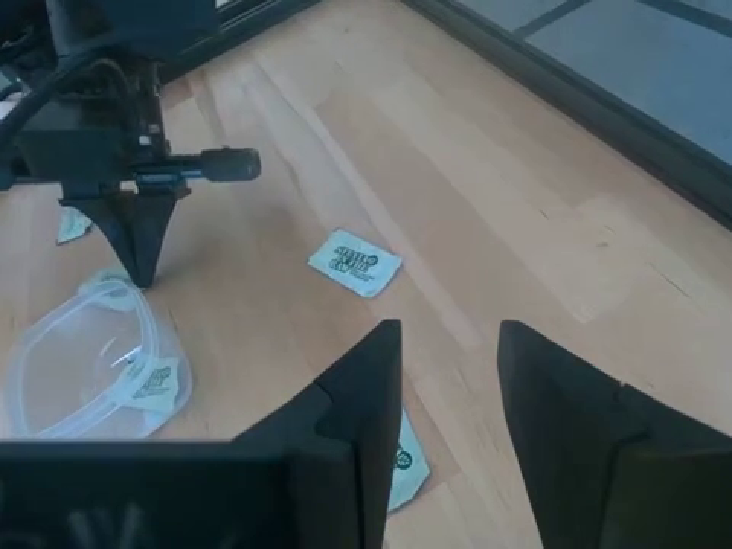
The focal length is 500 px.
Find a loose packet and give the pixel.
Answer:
(401, 456)

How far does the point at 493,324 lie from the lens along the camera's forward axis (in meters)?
0.27

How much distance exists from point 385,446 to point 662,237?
0.841 feet

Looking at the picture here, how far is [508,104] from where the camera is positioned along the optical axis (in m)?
0.38

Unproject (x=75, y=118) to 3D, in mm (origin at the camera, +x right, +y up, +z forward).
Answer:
(-173, 93, 307)

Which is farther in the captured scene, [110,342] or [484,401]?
[110,342]

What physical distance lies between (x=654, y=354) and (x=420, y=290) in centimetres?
13.2

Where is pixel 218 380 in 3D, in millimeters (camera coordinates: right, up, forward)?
(-91, -66, 314)

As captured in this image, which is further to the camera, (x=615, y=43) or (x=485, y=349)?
(x=615, y=43)

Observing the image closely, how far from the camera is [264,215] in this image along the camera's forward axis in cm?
39.5

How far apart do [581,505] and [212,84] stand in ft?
1.92

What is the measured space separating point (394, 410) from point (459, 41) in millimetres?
449

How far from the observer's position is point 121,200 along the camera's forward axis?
0.36m

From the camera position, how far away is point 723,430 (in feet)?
0.67

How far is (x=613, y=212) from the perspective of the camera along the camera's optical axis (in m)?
0.29

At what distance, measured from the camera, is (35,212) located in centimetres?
51.2

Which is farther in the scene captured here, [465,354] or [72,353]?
[72,353]

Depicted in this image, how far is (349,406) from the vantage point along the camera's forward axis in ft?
0.22
